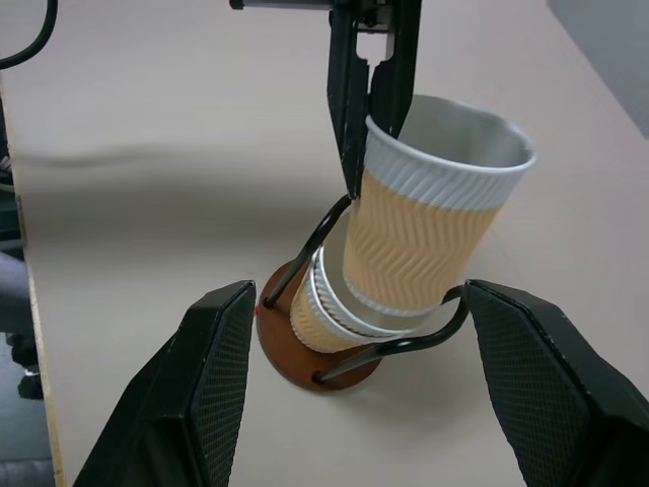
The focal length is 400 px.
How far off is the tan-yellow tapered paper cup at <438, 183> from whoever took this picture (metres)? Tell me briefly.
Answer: Roughly 0.142 meters.
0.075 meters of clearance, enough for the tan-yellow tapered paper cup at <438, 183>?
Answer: Yep.
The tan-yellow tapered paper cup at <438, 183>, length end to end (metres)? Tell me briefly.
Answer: Maybe 0.102 meters.
